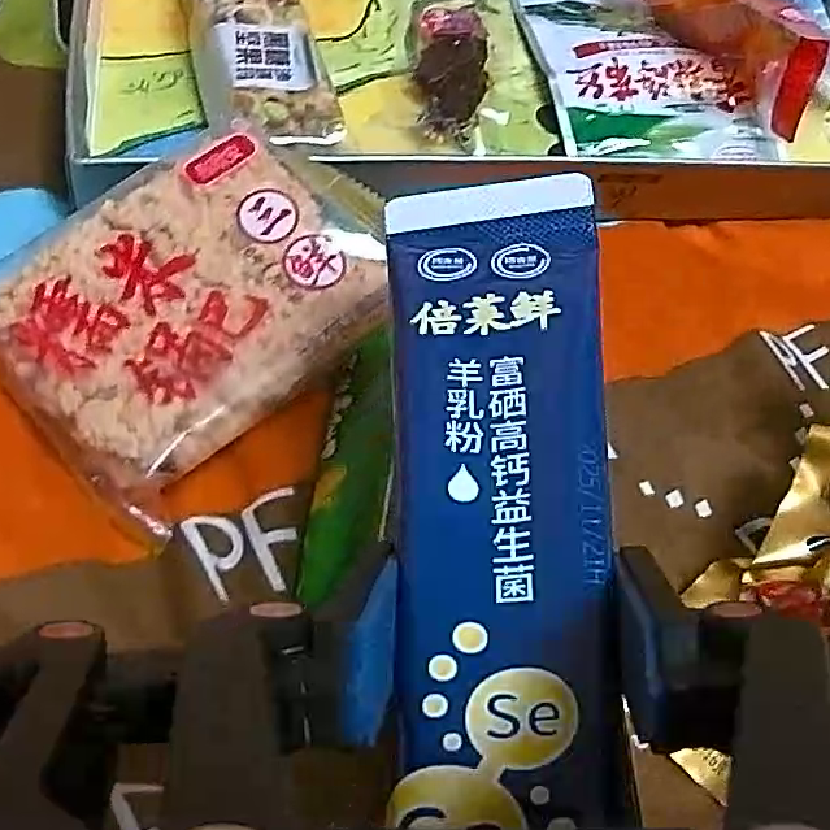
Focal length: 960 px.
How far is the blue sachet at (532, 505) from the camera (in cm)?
13.8
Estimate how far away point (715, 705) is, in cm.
10.0
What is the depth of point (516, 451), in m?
0.136
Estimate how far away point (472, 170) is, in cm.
30.1
